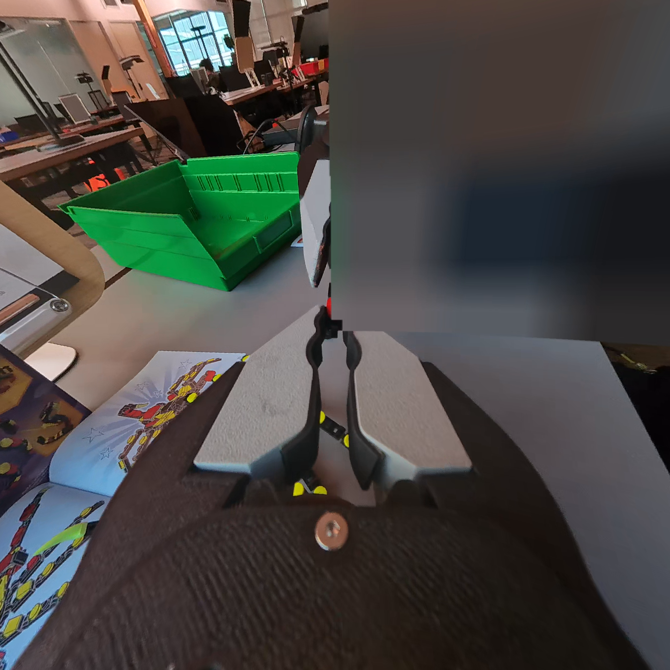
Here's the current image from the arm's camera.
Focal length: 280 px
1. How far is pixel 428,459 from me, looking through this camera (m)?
0.065 m
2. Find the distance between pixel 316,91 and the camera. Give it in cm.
438.0 cm
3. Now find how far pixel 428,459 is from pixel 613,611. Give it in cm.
14.2 cm
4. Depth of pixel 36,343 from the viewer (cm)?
23.6 cm
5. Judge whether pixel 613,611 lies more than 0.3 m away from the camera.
Nope
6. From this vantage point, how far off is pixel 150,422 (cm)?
22.2 cm
